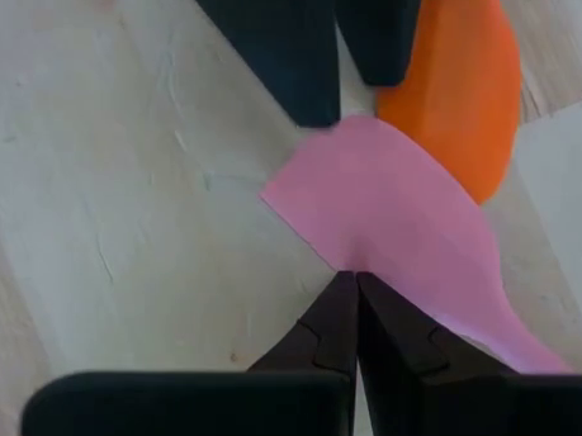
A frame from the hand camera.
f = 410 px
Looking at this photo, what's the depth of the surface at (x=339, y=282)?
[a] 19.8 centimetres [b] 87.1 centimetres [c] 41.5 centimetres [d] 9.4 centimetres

[d] 9.4 centimetres

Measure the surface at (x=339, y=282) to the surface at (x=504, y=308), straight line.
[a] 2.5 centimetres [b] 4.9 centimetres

[b] 4.9 centimetres

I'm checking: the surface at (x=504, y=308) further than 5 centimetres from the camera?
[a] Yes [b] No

[a] Yes

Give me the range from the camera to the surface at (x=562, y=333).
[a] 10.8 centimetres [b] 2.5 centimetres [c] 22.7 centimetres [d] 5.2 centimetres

[a] 10.8 centimetres

